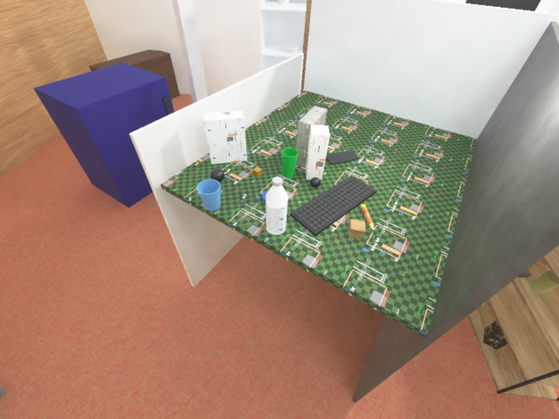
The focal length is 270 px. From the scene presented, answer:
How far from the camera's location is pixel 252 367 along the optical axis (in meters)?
1.416

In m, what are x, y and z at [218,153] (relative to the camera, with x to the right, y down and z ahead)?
(-0.262, -0.244, 1.155)

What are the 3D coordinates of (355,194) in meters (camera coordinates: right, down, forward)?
(0.297, -0.060, 1.050)

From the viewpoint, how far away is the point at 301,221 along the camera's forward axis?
3.102ft

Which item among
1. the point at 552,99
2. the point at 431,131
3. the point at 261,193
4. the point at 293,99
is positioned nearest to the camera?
the point at 552,99

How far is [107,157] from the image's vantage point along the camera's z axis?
73.85 inches

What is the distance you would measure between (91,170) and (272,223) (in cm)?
199.9

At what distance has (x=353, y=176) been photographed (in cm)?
112.7

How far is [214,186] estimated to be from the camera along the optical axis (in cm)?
98.2

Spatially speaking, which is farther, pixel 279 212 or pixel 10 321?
pixel 10 321

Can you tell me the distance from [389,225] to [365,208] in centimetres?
10.5

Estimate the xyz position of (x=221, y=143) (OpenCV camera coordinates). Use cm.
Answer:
(-24.5, -27.8, 112.5)

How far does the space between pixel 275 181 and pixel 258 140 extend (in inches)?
24.22

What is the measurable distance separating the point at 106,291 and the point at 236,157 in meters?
1.270

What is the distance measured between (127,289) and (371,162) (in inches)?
64.63

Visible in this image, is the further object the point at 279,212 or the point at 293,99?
the point at 293,99

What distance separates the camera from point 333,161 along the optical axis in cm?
121.8

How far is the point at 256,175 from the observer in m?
1.133

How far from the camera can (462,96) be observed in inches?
52.70

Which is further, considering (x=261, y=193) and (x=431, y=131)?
(x=431, y=131)

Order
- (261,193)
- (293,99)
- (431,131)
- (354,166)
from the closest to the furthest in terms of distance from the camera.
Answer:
(261,193) < (354,166) < (431,131) < (293,99)

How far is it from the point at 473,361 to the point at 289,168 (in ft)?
4.876

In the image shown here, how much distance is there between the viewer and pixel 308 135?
1074mm
